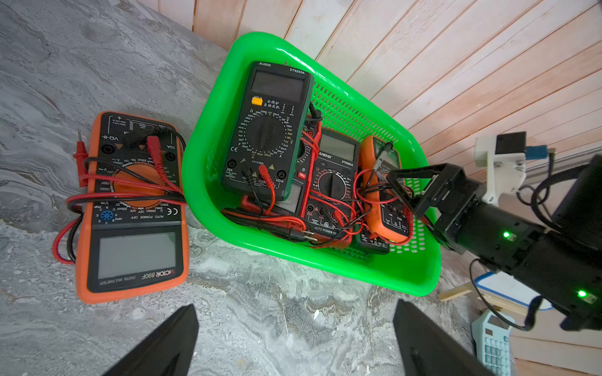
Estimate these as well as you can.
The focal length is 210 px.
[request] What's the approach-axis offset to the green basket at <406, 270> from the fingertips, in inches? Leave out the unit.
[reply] 6.9
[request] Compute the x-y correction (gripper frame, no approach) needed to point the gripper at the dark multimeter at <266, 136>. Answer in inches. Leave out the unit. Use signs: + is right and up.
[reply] -1.3, 1.3
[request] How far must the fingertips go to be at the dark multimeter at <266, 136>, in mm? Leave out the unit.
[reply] 181
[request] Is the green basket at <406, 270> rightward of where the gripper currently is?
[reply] Yes
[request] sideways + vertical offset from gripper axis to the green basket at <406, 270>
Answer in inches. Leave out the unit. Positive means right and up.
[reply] 6.7, -6.3
